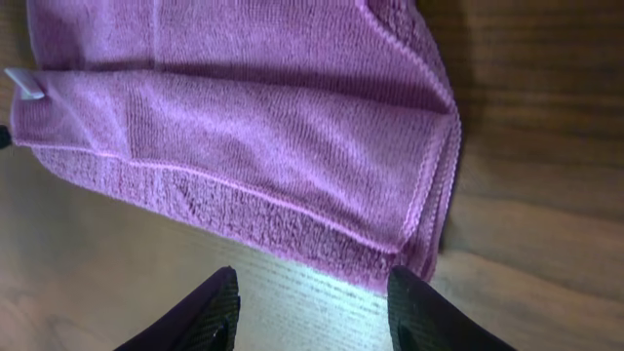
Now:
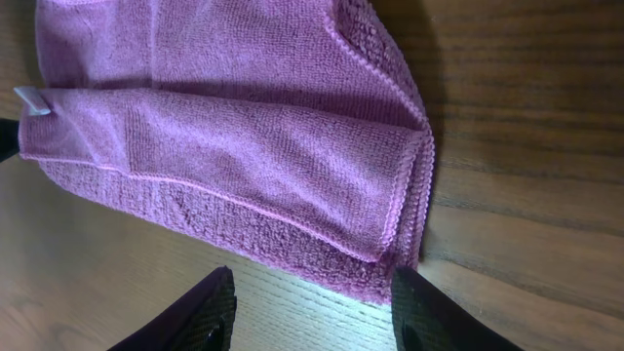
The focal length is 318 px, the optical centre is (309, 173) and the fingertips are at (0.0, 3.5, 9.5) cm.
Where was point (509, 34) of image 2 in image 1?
[547, 13]
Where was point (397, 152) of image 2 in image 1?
[425, 137]
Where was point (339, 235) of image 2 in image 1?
[356, 225]
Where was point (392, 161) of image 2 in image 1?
[419, 146]
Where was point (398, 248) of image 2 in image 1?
[419, 238]
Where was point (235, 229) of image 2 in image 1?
[243, 219]
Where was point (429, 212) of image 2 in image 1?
[451, 201]
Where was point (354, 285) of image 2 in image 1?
[373, 276]
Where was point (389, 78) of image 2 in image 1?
[419, 57]
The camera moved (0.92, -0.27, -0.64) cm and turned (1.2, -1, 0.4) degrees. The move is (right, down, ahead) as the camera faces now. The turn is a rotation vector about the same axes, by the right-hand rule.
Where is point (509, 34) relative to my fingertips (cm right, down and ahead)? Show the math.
Same point in image 1: (547, 13)
Lens distortion: small
With the camera's turn undone = (547, 13) rotated by (-1.2, 1, -0.4) degrees = (552, 18)
Disparity in x = 552 - 509 = 43 px
Pixels from centre = 552 - 309 = 243 px
Depth = (focal length * move right - pixels from centre * move ahead) / disparity = (318 * 0.92 - 243 * (-0.64)) / 43 = (292.56 - (-155.52)) / 43 = 448.08 / 43 = 10.4 cm
Right of the camera ~ 6.7 cm
Down from the camera ~ -4.6 cm
Offset = (right, down, depth) - fingertips = (6.7, -4.6, 10.4) - (0.0, 3.5, 9.5) = (6.7, -8.1, 0.9) cm
Between the fingers? no
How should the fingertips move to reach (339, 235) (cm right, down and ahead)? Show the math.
Same point in image 1: (356, 225)
Lens distortion: small
With the camera's turn undone = (356, 225) rotated by (-1.2, 1, -0.4) degrees = (362, 232)
Disparity in x = 362 - 339 = 23 px
Pixels from centre = 362 - 309 = 53 px
Depth = (focal length * move right - pixels from centre * move ahead) / disparity = (318 * 0.92 - 53 * (-0.64)) / 23 = (292.56 - (-33.92)) / 23 = 326.48 / 23 = 14.2 cm
Right of the camera = (x - centre x) * depth / focal length = (339 - 309) * 14.2 / 318 = 1.3 cm
Down from the camera = (y - centre y) * depth / focal length = (235 - 173) * 14.2 / 318 = 2.8 cm
Offset = (right, down, depth) - fingertips = (1.3, 2.8, 14.2) - (0.0, 3.5, 9.5) = (1.3, -0.7, 4.7) cm
Between the fingers? no
